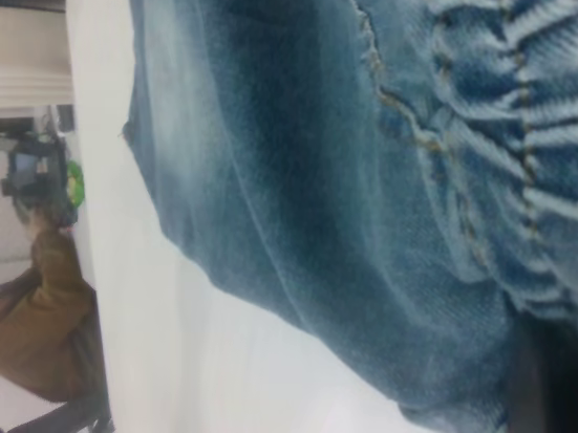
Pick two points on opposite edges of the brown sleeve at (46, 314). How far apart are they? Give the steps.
Real size ≈ 34.9 cm
Opposite edges: (28, 357), (74, 249)
Size in the image = sqrt((74 - 28)^2 + (357 - 249)^2) = 117 px
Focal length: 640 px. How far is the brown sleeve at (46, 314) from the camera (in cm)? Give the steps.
Depth = focal length * real size / size in the image = 640 * 34.9 / 117 = 190.9 cm
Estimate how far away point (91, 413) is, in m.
2.002
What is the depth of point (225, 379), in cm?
43.9
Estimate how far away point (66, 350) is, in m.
1.937
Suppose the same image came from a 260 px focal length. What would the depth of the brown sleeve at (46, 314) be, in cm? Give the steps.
Depth = focal length * real size / size in the image = 260 * 34.9 / 117 = 77.6 cm
